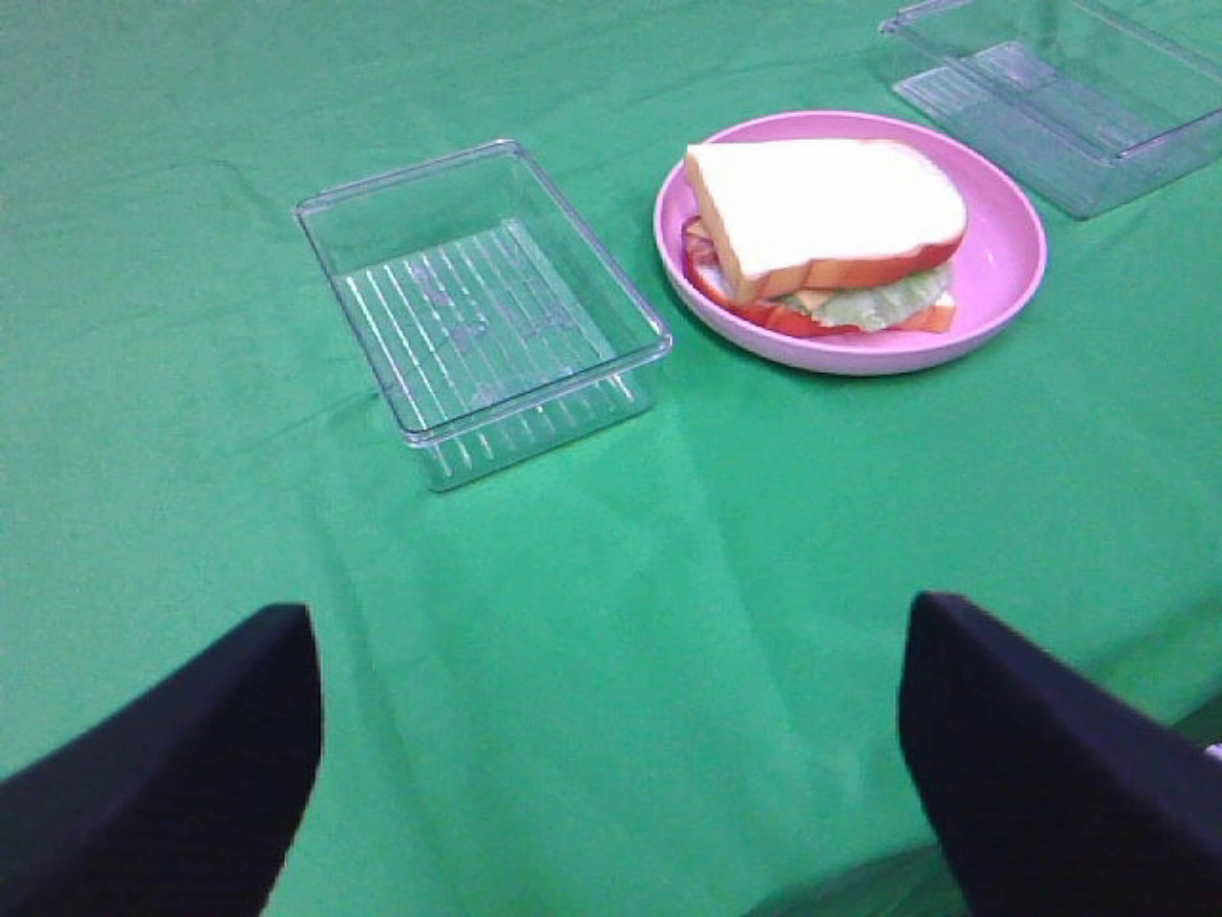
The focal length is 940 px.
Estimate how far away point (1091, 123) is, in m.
0.63
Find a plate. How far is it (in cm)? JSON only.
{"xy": [999, 262], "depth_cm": 52.6}
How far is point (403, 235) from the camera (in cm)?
55.1
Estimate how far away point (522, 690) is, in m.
0.38
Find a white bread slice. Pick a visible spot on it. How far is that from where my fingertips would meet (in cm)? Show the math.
Where the fingertips would meet: pixel (607, 664), depth ≈ 12.1 cm
White bread slice: pixel (829, 211), depth ≈ 48.5 cm
Ahead = object depth - fingertip depth = 48.5 - 12.1 = 36.4 cm
Right of the fingertips ≈ 11.4 cm
Down from the fingertips ≈ -13.7 cm
Distance = sqrt(ahead^2 + right^2 + down^2) = sqrt(36.4^2 + 11.4^2 + (-13.7)^2) = 40.5 cm
